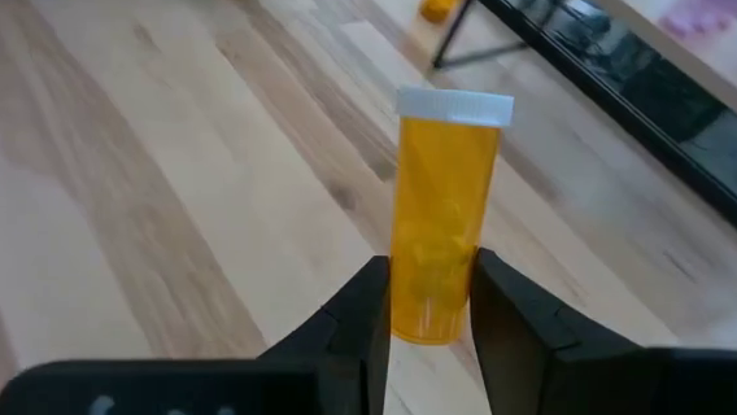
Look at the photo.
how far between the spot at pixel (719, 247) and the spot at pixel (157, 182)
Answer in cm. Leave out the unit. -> 56.6
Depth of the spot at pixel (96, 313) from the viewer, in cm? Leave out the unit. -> 20.0
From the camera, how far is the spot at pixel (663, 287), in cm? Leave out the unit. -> 37.4
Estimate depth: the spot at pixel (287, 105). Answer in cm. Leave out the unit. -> 33.2
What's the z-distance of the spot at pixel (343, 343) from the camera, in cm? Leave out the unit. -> 6.3
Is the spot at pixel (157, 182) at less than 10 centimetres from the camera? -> No.
